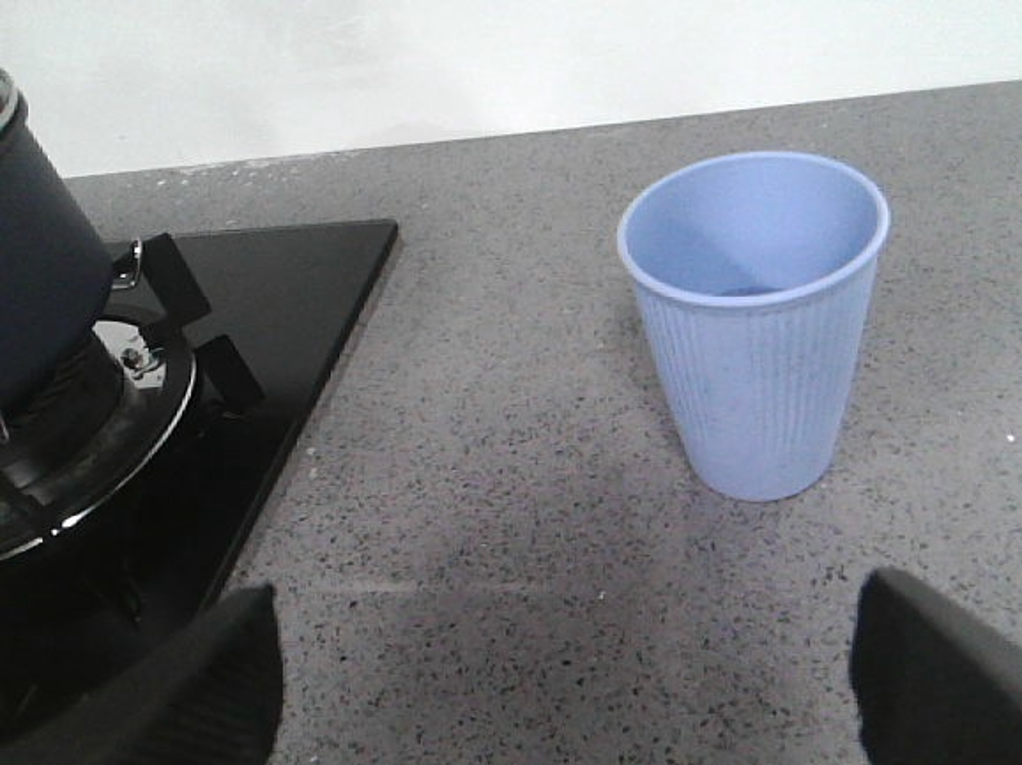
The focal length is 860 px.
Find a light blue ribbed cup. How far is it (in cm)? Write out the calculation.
Position in the image: (752, 248)
Opposite edges: (696, 470), (771, 152)
Size in the image = sqrt((771 - 696)^2 + (470 - 152)^2) = 327 px
Actual size ≈ 11.6 cm
Depth = focal length * actual size / size in the image = 860 * 11.6 / 327 = 30.5 cm
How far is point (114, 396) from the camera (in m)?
0.407
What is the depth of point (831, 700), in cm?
26.7
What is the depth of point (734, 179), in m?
0.303
